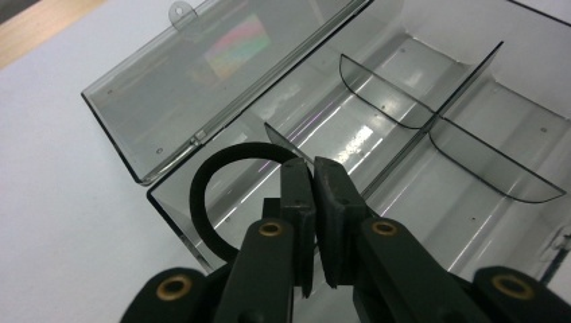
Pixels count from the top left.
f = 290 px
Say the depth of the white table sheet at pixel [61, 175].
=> Approximately 17.9 cm.
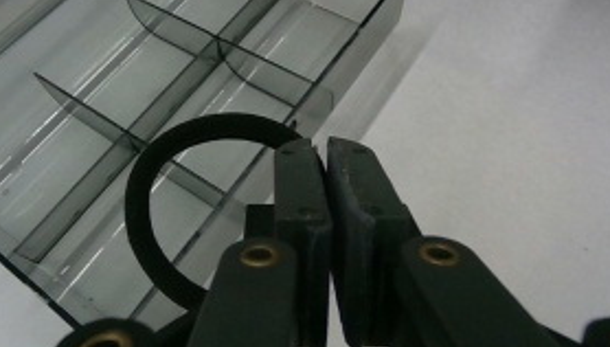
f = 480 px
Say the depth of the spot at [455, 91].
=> Approximately 22.0 cm.
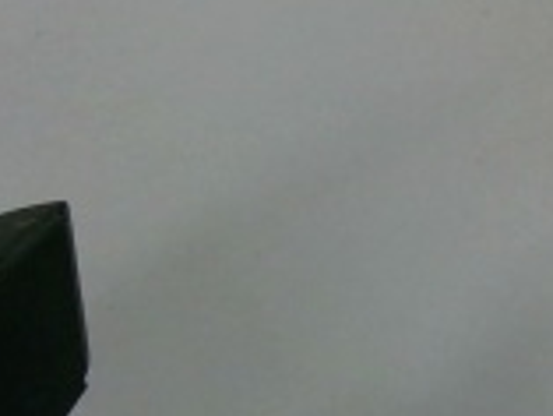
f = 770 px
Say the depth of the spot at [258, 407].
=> Approximately 17.3 cm.
